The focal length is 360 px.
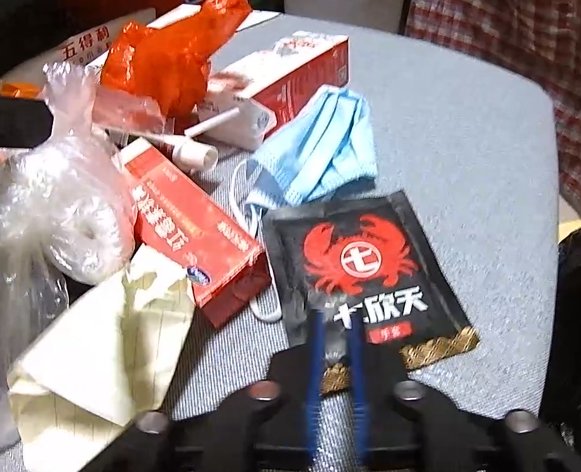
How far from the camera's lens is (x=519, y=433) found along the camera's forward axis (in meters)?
0.06

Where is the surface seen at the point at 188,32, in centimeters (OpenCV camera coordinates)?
(-5.8, -10.8, 16.8)

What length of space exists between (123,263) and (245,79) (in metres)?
0.14

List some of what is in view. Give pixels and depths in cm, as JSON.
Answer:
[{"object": "cream paper", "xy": [111, 353], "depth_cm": 8.5}, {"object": "blue face mask", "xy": [317, 141], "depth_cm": 19.0}, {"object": "red crab", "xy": [365, 272], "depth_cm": 14.8}, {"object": "red box", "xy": [194, 224], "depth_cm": 14.2}, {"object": "grey table", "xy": [453, 130], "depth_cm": 22.8}]

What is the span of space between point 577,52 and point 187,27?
2.229 ft

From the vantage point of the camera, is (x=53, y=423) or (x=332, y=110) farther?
(x=332, y=110)

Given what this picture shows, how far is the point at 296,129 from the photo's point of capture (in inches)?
7.38

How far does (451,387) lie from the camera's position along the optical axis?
11.9 centimetres

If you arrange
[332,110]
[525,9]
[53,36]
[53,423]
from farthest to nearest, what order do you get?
[525,9] → [53,36] → [332,110] → [53,423]

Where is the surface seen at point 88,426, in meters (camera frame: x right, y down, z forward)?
(-0.074, 0.066, 0.100)

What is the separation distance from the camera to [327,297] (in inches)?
5.59

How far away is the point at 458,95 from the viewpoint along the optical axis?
10.42 inches

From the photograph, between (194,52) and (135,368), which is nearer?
(135,368)

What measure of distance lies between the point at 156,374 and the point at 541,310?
16.3 centimetres

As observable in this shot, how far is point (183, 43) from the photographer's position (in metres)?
0.17

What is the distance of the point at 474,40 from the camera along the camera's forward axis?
2.053 ft

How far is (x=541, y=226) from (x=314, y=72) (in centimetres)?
17.3

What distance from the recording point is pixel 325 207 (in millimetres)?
173
